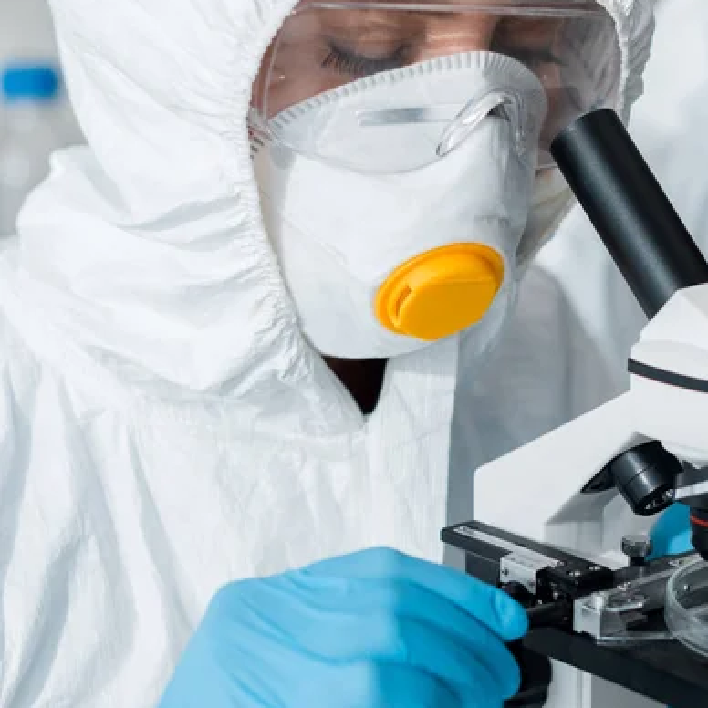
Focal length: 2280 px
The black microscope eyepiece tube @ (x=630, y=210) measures 0.027 m across.
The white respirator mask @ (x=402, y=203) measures 0.114 m across.
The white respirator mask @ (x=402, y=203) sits 0.897 m from the camera.
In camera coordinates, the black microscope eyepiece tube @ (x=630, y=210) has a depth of 0.802 m.
